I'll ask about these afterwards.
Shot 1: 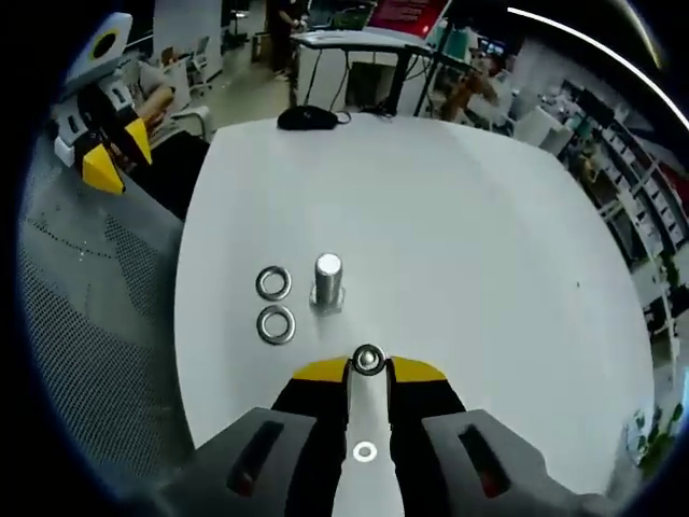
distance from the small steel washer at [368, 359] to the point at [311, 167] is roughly 275 mm
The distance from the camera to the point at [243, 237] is 234 mm.
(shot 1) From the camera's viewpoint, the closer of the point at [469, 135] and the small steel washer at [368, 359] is the small steel washer at [368, 359].
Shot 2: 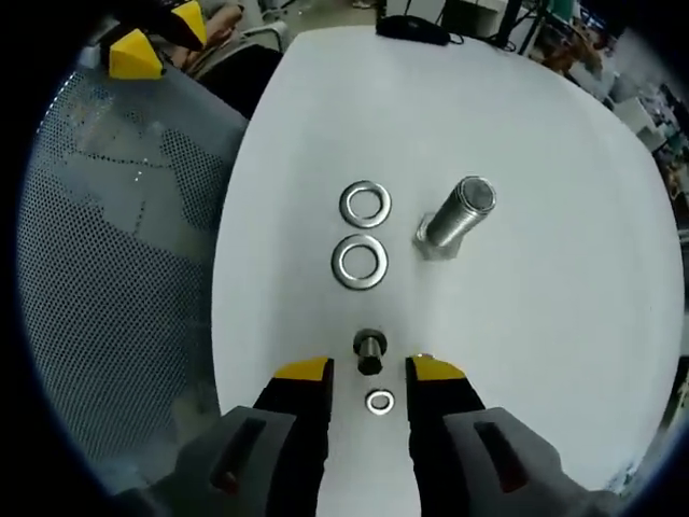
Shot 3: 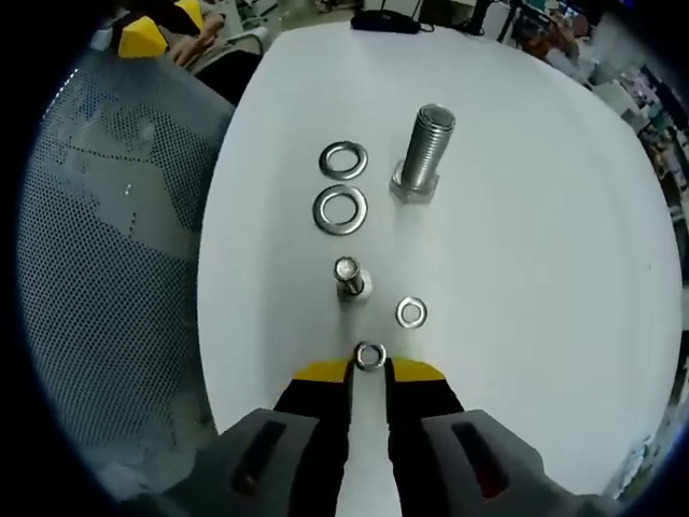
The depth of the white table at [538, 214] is 156 mm.
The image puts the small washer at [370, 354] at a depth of 133 mm.
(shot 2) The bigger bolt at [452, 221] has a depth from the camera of 106 mm.
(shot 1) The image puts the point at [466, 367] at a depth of 197 mm.
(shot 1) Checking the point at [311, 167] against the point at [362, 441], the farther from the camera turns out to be the point at [311, 167].
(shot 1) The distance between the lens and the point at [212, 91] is 2523 mm.
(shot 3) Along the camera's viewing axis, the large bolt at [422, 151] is 108 mm out.
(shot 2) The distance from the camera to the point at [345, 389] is 136 mm.
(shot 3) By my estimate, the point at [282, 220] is 154 mm from the camera.
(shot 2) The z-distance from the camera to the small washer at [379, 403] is 133 mm.
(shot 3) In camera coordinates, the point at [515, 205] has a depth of 157 mm.
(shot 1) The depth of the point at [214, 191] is 264 mm.
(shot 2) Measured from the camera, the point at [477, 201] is 86 mm away.
